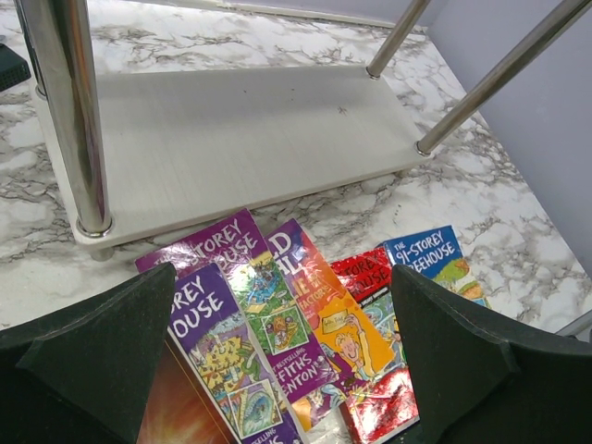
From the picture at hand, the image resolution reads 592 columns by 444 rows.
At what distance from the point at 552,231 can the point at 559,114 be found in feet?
0.77

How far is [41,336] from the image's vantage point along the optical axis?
0.08 m

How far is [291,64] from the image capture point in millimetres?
647

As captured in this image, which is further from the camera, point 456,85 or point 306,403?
point 456,85

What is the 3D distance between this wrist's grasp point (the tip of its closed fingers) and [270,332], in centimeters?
23.3

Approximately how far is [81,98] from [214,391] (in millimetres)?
252

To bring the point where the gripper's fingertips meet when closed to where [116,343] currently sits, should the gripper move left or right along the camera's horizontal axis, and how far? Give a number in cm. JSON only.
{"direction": "left", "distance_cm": 4.4}

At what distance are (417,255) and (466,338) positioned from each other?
0.45 m

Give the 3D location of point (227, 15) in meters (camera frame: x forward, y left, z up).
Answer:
(0.641, 0.129, 0.377)

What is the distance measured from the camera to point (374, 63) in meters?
0.59

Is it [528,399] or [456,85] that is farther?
[456,85]

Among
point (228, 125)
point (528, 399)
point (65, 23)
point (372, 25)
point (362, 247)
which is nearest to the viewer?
point (528, 399)

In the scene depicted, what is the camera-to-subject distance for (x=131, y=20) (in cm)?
54.8

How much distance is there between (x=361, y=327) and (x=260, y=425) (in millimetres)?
152

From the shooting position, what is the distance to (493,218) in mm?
665

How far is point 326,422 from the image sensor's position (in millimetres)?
391

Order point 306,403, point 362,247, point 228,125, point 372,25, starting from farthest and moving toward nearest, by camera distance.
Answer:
point 372,25 > point 362,247 > point 228,125 > point 306,403

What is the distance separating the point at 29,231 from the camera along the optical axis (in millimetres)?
364

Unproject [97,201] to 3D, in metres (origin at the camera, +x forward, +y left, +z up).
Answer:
(0.285, 0.160, 0.020)

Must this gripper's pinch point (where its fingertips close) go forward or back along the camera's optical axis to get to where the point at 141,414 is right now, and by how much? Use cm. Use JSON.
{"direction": "back", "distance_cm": 3.2}

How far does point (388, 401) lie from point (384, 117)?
15.82 inches

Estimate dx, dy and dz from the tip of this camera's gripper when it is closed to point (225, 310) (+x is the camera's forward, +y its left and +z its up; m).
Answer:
(0.188, 0.062, -0.059)

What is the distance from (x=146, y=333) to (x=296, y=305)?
0.858 feet

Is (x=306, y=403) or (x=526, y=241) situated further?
(x=526, y=241)

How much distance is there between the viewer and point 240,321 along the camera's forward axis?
0.33 m

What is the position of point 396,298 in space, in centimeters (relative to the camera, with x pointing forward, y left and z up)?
(14.1, -3.8, -2.8)

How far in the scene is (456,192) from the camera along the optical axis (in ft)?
2.16
